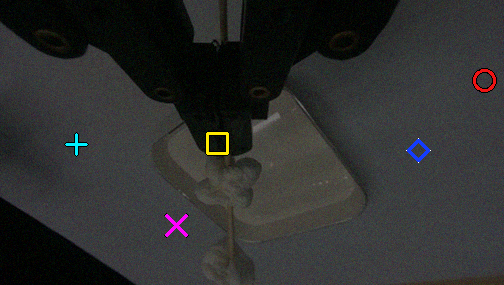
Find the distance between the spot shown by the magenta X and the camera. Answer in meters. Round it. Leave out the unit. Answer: 0.33
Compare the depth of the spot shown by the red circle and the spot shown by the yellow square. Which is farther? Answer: spot shown by the red circle
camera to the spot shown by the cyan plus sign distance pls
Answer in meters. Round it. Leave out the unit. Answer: 0.28
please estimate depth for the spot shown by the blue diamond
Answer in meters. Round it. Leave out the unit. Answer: 0.19
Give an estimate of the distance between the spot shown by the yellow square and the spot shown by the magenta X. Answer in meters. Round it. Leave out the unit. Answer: 0.28
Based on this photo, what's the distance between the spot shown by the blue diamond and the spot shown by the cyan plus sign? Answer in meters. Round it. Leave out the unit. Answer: 0.32
